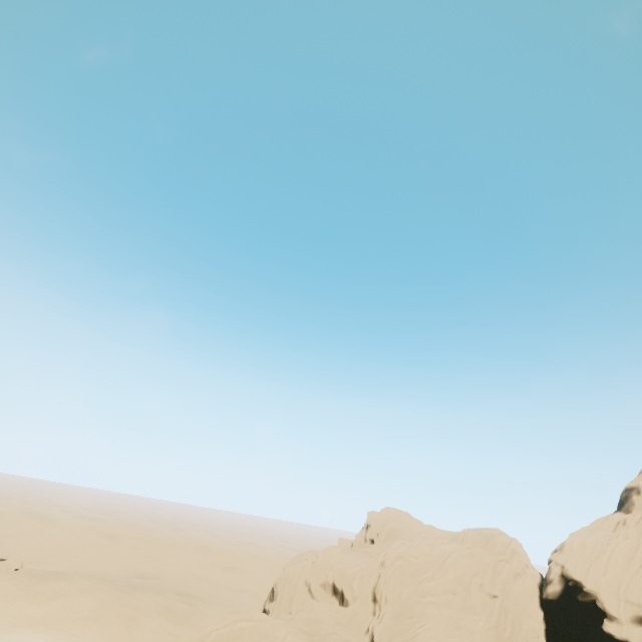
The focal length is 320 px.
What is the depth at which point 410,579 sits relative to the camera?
42.8 metres

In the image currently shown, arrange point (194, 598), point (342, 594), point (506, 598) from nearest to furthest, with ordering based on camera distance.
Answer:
point (506, 598), point (342, 594), point (194, 598)

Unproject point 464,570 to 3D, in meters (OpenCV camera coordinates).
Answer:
(19.80, 34.29, 44.16)

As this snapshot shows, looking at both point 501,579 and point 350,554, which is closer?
point 501,579

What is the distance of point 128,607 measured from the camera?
57.6 meters

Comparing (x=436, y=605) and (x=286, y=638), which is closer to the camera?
(x=286, y=638)

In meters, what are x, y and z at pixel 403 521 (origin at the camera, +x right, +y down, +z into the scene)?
(15.08, 36.47, 58.50)

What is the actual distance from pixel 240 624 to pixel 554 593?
1479 inches

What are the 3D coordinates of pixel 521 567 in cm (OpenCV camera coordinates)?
(2763, 3400, 4431)

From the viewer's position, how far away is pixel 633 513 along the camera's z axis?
41.0 meters

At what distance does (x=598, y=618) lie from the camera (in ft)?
115

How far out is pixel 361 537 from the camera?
6066cm

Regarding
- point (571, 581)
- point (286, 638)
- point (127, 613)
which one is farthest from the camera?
point (127, 613)

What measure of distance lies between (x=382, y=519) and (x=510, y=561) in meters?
21.2

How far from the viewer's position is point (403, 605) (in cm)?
3941

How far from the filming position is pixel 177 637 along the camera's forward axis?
55.8 meters

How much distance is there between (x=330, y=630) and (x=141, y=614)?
133ft

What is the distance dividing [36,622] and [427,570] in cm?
5607

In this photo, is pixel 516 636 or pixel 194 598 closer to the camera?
pixel 516 636

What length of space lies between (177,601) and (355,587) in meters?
49.8

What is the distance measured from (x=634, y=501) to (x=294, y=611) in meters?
49.5

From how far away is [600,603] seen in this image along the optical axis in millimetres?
34594

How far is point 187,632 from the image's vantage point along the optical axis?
58.7m
